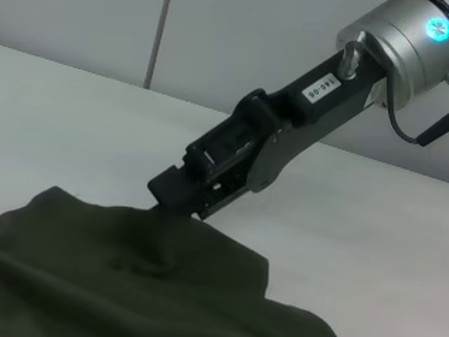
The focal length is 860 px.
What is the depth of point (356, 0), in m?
0.750
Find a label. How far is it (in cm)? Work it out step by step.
Pixel: (329, 84)
Edges: (306, 98), (336, 78)
Size in pixels = √((336 − 306)² + (98 − 78)²) = 36 px
Physical size ≈ 2.2 cm
Distance from the camera = focal length × physical size ÷ size in pixels = 860 × 2.2 ÷ 36 = 52.6 cm
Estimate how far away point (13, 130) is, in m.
0.647
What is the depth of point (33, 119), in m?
0.677
